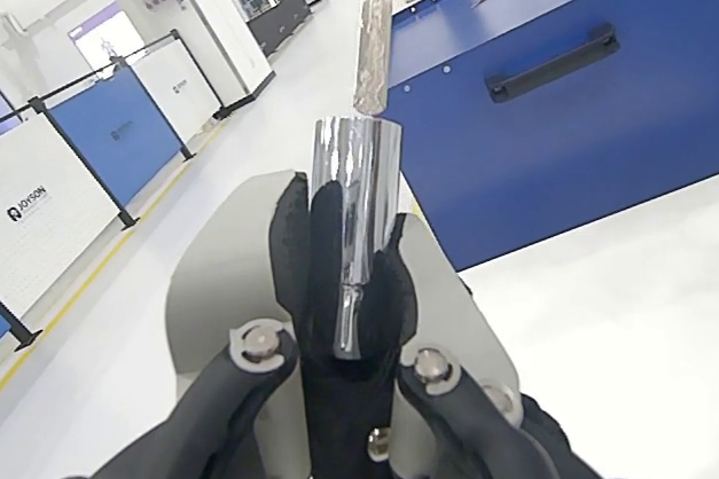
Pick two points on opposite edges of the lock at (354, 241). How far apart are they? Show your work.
Actual span ≈ 5.0 cm
Edges: (354, 112), (354, 355)
Span in the image = 355 − 112 = 243 px
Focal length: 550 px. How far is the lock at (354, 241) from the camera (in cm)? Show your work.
Distance = focal length × actual span ÷ span in the image = 550 × 5.0 ÷ 243 = 11.3 cm
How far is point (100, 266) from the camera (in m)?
3.889
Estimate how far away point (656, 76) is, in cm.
58.5
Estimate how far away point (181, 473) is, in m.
0.073
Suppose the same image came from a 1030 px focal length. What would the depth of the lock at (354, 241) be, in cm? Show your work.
Distance = focal length × actual span ÷ span in the image = 1030 × 5.0 ÷ 243 = 21.2 cm
